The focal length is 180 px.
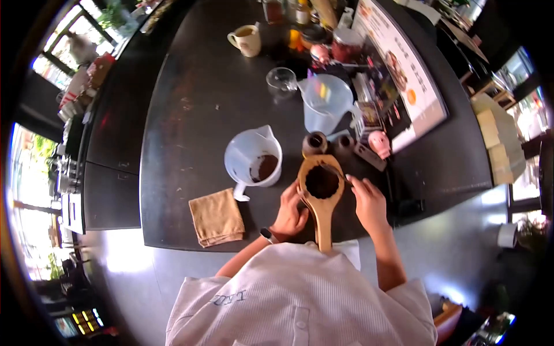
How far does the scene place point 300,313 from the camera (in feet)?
0.64

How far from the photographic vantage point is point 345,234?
22.59 inches

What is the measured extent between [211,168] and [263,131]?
27.2 centimetres

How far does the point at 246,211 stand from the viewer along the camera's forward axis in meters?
0.49

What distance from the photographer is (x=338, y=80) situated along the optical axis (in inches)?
14.50

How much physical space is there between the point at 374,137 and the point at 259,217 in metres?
0.38

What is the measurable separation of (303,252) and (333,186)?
0.16 m

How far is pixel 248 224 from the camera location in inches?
18.93

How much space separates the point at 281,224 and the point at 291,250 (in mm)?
83

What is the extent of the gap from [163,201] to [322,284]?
54.7 cm

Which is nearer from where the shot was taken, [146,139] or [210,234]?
[210,234]

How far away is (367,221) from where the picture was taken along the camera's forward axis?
327mm

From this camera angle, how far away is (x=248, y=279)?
0.27 m

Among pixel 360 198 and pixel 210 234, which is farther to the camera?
pixel 210 234

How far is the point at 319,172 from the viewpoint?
0.39 meters

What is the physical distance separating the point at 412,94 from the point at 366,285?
14.83 inches

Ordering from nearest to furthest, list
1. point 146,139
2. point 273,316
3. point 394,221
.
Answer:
point 273,316, point 394,221, point 146,139

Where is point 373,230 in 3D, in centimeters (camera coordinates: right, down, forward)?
(18.9, 11.5, 32.3)

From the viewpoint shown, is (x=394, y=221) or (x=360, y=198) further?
(x=394, y=221)

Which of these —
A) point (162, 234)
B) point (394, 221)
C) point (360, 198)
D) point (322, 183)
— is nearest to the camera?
point (360, 198)

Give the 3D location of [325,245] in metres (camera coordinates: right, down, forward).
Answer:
(0.093, 0.154, 0.362)

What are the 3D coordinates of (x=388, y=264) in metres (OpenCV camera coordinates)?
(0.231, 0.195, 0.303)

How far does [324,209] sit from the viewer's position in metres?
0.37
